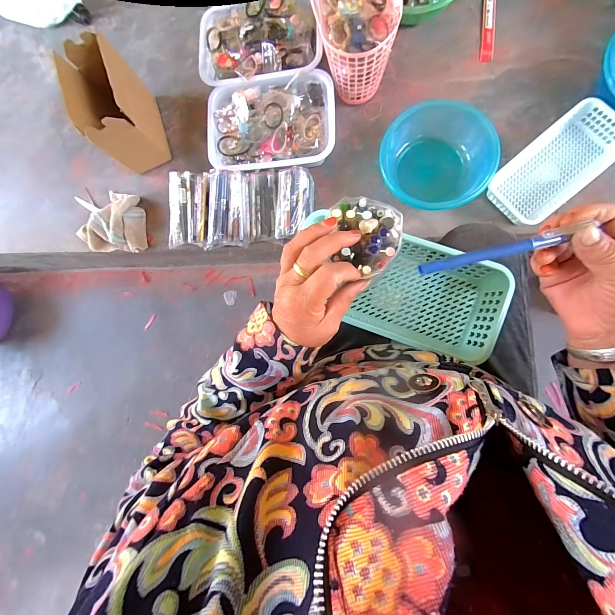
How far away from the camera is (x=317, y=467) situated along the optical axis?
18.5cm

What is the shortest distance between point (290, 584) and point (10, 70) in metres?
1.423

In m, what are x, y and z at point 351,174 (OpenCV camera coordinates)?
(0.102, -0.309, 0.680)

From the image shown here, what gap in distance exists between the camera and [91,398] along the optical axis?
952 millimetres

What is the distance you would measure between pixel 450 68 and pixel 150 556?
0.952 m

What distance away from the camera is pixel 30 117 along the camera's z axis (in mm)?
836

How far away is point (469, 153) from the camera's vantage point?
63.2 cm

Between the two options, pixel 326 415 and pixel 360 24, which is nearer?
pixel 326 415

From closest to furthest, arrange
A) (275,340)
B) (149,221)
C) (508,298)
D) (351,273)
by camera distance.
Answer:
(351,273)
(275,340)
(508,298)
(149,221)

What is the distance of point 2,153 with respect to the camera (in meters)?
0.836

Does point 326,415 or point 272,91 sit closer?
point 326,415

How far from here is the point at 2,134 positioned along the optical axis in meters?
0.832

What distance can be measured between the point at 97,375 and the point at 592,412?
1.187 meters

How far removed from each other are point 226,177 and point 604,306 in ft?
2.070

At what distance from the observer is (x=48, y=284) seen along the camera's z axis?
0.993 metres

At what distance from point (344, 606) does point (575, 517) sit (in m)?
0.106

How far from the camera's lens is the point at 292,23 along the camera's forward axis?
64.5 cm

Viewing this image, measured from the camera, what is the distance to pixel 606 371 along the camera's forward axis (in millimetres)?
244

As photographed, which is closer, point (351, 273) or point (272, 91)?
point (351, 273)

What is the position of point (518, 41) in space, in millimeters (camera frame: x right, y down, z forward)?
(477, -602, 660)

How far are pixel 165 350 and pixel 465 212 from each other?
951 millimetres

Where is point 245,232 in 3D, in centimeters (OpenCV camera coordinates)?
(-14.4, -17.4, 67.5)

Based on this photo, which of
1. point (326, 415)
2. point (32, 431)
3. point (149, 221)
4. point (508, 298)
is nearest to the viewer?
point (326, 415)
